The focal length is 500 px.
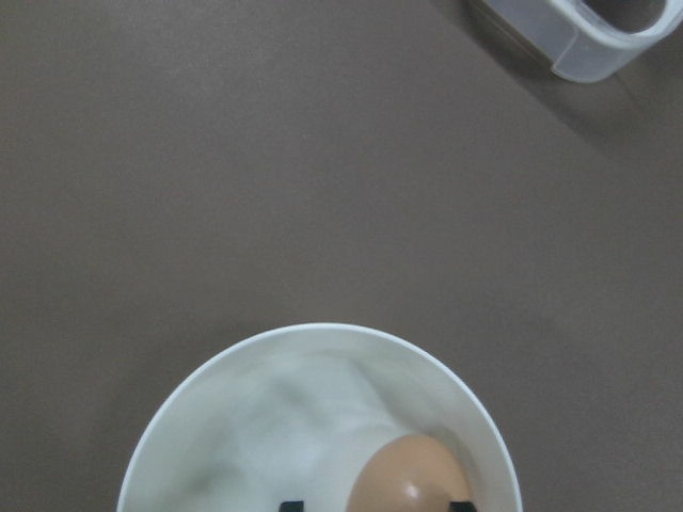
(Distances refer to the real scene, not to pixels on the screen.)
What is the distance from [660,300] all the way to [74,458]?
24.3 cm

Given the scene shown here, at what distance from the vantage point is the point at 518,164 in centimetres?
21.3

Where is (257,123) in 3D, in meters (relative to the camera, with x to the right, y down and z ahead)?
(-0.035, -0.057, 0.207)

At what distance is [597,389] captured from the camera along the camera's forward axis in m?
0.203

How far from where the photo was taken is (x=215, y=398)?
17.2cm

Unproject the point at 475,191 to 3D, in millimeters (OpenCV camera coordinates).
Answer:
(56, -29, 210)

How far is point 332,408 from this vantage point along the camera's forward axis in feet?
0.629

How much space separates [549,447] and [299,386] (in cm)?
10.3

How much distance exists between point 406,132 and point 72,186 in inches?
5.44

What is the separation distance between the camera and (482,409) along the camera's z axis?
0.154 metres

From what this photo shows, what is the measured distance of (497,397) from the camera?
0.199 metres

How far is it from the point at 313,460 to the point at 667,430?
0.145m

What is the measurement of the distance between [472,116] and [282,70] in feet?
0.275

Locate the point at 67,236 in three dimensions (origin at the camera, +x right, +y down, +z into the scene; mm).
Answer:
(-108, -9, 196)

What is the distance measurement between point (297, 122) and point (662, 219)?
163 mm

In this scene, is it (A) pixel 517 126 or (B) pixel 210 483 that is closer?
(B) pixel 210 483

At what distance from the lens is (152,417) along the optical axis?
0.620ft

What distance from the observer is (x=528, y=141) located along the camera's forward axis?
21.5cm

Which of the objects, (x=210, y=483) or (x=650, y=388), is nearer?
(x=210, y=483)

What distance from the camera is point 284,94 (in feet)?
0.689

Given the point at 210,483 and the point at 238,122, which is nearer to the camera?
the point at 210,483
